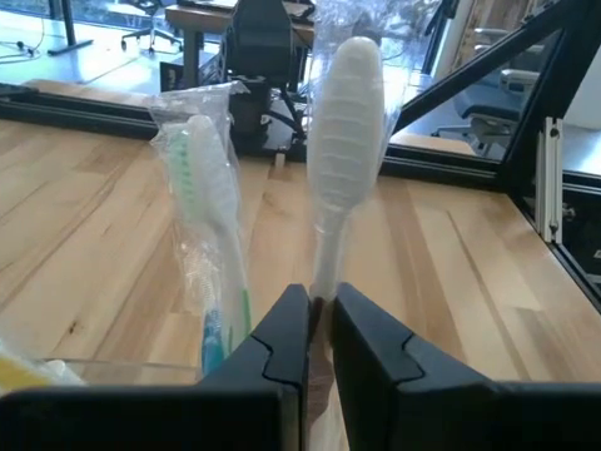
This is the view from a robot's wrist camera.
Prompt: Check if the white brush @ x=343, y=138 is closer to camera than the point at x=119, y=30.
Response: Yes

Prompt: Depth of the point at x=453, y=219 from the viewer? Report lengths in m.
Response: 0.476

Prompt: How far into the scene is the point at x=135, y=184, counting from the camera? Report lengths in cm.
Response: 44.3

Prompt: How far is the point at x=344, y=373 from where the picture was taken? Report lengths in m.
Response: 0.083

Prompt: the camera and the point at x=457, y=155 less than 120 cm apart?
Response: Yes

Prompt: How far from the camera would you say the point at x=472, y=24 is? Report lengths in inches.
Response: 143.6

